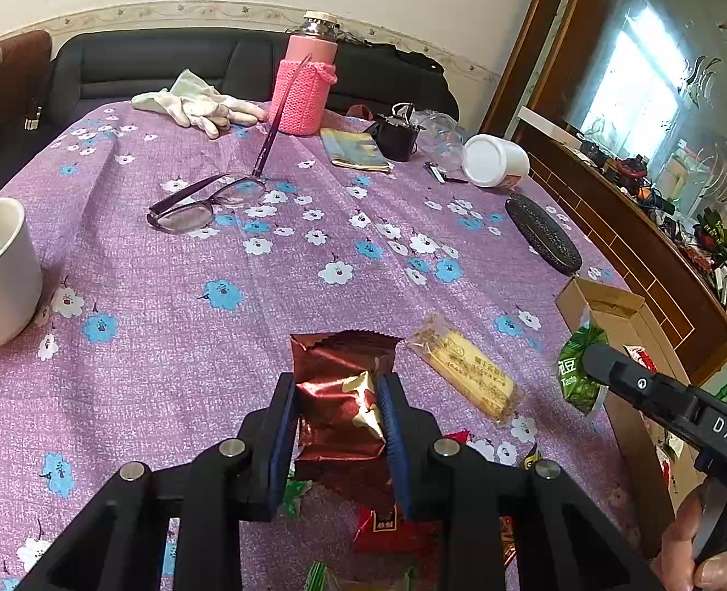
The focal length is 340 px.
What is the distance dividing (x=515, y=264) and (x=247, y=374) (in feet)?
1.03

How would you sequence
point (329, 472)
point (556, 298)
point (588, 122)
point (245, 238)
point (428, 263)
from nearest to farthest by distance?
point (329, 472), point (245, 238), point (428, 263), point (556, 298), point (588, 122)

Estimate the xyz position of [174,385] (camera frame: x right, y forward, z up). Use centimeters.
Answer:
(-10.0, 15.6, -4.9)

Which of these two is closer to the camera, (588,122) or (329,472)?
(329,472)

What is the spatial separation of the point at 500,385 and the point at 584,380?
0.247 ft

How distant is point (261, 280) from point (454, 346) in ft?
0.47

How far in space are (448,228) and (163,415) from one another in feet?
1.07

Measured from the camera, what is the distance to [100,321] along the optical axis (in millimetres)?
160

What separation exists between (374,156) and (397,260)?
227 millimetres

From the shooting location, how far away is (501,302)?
29.8 cm

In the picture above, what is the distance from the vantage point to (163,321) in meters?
0.18

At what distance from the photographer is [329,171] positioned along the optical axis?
381mm

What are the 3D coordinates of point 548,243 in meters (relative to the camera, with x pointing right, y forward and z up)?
(0.244, 0.392, 0.067)

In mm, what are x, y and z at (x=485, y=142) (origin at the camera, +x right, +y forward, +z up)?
(195, 469, 239)

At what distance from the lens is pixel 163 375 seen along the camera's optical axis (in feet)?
0.52

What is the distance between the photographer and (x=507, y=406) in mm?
214

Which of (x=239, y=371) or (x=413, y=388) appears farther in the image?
(x=413, y=388)

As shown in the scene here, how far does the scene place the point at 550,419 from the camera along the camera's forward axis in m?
0.22

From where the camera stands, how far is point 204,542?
46 millimetres

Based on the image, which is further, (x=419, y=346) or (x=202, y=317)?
(x=419, y=346)

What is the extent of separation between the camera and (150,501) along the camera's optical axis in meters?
0.06

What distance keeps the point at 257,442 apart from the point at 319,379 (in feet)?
0.11

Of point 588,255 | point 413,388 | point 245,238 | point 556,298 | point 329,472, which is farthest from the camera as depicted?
point 588,255
